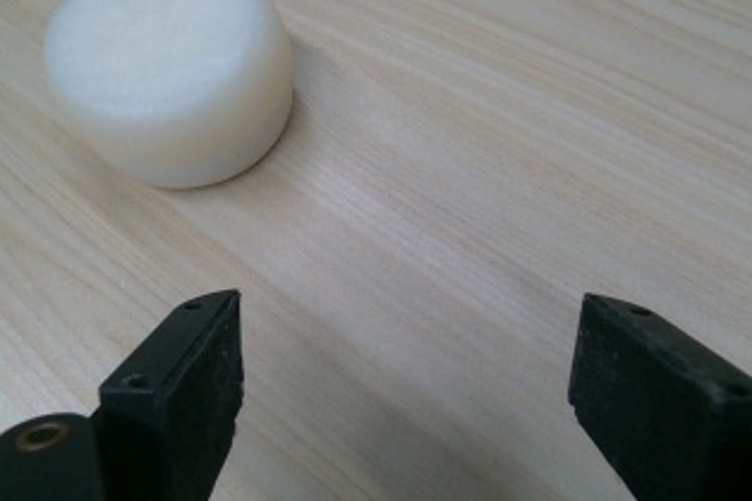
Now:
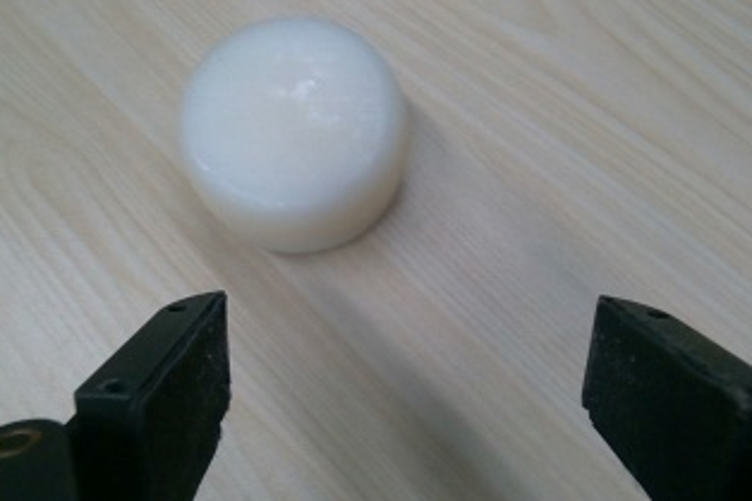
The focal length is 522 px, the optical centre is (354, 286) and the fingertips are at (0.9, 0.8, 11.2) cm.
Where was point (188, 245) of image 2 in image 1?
[82, 201]
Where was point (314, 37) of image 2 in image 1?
out of view
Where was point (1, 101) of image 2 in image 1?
out of view
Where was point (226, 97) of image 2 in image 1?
[87, 22]
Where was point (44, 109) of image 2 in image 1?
out of view
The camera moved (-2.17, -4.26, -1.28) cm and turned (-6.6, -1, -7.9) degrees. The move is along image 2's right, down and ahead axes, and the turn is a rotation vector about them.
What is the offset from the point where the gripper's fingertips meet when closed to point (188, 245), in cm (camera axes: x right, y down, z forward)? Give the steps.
Match in image 1: (82, 201)
Lens distortion: small
With the camera's turn undone = (82, 201) rotated by (6.6, 1, 7.9) degrees = (104, 102)
Parallax in y = 102 − 245 = -143 px
Pixels from centre = 102 − 286 = -184 px
Depth = (focal length × move down − pixels from centre × move ahead) ÷ parallax = (522 × (-4.26) − (-184) × (-1.28)) ÷ (-143) = (-2223.72 − 235.52) ÷ (-143) = -2459.24 ÷ (-143) = 17.2 cm
Right of the camera = (x − centre x) × depth ÷ focal length = (188 − 354) × 17.2 ÷ 522 = -5.5 cm
Down from the camera = (y − centre y) × depth ÷ focal length = (245 − 286) × 17.2 ÷ 522 = -1.4 cm
Offset = (right, down, depth) − fingertips = (-5.5, -1.4, 17.2) − (0.9, 0.8, 11.2) = (-6.4, -2.2, 6.0) cm
If I closed now, would that point be between the fingertips? no
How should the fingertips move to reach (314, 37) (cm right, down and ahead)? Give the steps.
Match in image 1: out of view, so can't triangulate
Estimated depth ≈ 14.6 cm
Right of the camera = (x − centre x) × depth ÷ focal length = (314 − 354) × 14.6 ÷ 522 = -1.1 cm
Down from the camera = (y − centre y) × depth ÷ focal length = (37 − 286) × 14.6 ÷ 522 = -7.0 cm
Offset = (right, down, depth) − fingertips = (-1.1, -7.0, 14.6) − (0.9, 0.8, 11.2) = (-2.0, -7.8, 3.4) cm
If I closed now, would that point be between the fingertips? no
